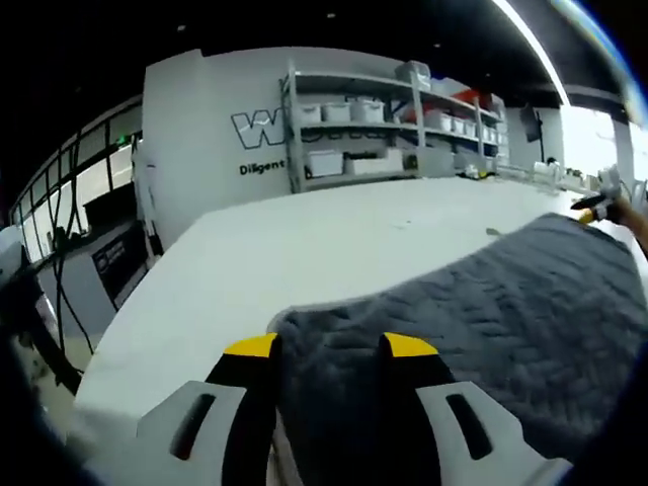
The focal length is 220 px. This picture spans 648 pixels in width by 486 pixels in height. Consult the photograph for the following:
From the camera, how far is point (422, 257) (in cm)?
24.4

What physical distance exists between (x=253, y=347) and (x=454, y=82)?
5038 mm

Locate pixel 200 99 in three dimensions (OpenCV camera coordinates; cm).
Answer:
(-145.7, -162.4, 172.3)

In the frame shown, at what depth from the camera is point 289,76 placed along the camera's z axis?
1.601 meters

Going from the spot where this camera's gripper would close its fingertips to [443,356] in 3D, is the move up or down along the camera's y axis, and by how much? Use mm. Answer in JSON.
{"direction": "down", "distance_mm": 21}

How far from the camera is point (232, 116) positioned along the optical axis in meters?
1.971

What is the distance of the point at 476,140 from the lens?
8.466 ft

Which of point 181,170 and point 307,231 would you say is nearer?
point 307,231

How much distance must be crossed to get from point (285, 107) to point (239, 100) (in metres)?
0.561

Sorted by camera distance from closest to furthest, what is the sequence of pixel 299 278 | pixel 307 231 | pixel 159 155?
pixel 299 278, pixel 307 231, pixel 159 155

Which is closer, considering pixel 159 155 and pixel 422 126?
pixel 159 155

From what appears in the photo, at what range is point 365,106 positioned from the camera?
6.241 feet

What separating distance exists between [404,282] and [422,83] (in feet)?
10.069

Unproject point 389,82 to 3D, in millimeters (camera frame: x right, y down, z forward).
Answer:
(692, -1825, 1889)

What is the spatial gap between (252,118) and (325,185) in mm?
1196

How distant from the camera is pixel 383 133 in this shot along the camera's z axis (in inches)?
105.46

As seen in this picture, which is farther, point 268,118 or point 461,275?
point 268,118

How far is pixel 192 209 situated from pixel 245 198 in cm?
64.1

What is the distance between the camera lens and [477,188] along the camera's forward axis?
2.341ft

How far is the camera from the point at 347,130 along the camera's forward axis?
8.228 feet

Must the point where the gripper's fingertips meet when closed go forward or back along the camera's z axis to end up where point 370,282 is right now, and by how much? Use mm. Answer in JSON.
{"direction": "forward", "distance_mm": 86}

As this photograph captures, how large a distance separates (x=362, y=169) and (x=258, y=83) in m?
1.661

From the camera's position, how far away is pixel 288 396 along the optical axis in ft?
0.306

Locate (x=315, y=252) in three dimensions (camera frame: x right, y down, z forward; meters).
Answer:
(-0.018, 0.014, 0.296)

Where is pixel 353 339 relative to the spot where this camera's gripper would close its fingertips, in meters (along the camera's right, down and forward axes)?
(0.019, 0.014, 0.007)

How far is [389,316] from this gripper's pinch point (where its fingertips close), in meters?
0.054

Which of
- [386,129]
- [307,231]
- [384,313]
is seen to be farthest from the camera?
[386,129]
